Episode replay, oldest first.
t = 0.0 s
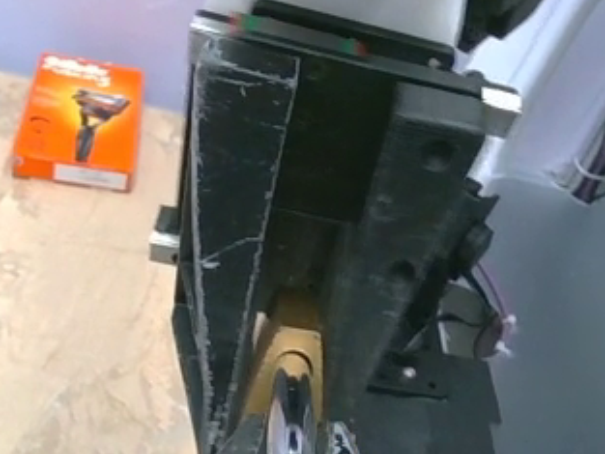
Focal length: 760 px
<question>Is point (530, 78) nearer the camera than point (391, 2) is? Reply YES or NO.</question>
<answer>NO.</answer>
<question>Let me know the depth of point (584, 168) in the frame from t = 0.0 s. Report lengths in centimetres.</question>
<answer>The camera is 86.4 centimeters from point (584, 168) in the frame from t = 0.0 s.</answer>
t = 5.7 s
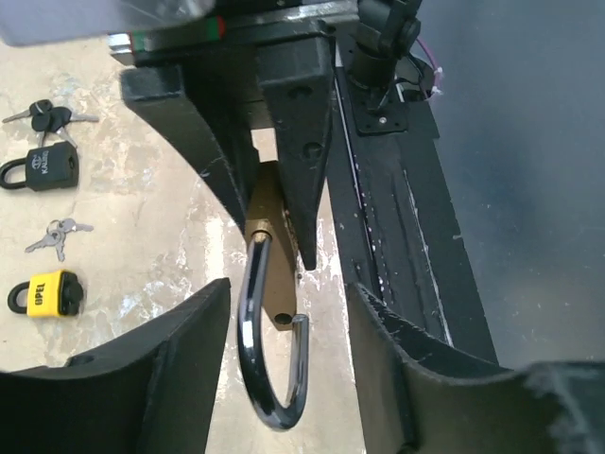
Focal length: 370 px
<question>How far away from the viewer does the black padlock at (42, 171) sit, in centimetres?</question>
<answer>It's 42.6 centimeters away.</answer>
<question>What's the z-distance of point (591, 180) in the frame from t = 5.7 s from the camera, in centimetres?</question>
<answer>About 48.7 centimeters from the camera.</answer>
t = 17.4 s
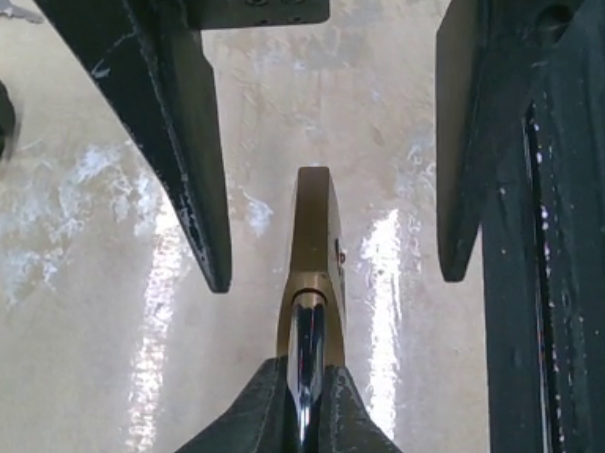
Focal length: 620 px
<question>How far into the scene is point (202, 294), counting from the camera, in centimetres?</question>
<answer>Roughly 34.8 centimeters from the viewpoint.</answer>
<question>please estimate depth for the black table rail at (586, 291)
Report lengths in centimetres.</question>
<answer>The camera is 37.0 centimeters from the black table rail at (586, 291).</answer>
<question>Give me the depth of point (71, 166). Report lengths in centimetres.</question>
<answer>36.9 centimeters or so.</answer>
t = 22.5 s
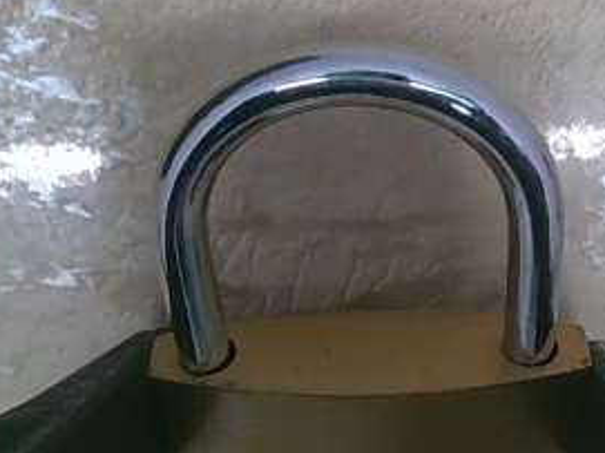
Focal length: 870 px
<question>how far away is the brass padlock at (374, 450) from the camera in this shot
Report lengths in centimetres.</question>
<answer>Roughly 12.8 centimeters from the viewpoint.</answer>
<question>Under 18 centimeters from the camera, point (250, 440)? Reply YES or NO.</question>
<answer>YES.</answer>
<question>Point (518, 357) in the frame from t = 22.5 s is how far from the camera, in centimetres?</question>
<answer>12.6 centimeters, roughly.</answer>
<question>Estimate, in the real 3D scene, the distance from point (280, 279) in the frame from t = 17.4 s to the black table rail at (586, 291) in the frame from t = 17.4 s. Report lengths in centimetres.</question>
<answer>Best guess: 19.1 centimeters.</answer>
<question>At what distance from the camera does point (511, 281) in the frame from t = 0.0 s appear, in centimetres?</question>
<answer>Its depth is about 71.3 centimeters.</answer>
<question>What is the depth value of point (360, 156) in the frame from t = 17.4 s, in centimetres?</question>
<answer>Point (360, 156) in the frame from t = 17.4 s sits about 39.4 centimeters away.</answer>
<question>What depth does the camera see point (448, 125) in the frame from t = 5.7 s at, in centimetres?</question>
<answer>Roughly 50.9 centimeters from the viewpoint.</answer>
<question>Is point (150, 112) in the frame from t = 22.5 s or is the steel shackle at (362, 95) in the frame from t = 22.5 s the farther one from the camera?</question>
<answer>Point (150, 112) in the frame from t = 22.5 s.</answer>
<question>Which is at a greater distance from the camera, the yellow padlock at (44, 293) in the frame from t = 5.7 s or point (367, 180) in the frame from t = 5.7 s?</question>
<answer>Probably point (367, 180) in the frame from t = 5.7 s.</answer>
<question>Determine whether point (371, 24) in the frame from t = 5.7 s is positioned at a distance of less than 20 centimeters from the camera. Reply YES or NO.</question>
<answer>NO.</answer>
